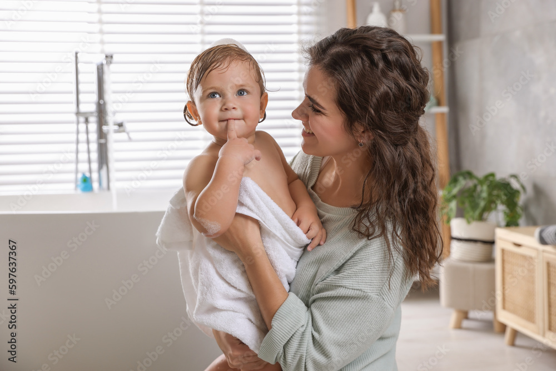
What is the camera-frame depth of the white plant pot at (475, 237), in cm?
285.2
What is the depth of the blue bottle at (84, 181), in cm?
275.4
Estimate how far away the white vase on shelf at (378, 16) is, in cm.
318.9
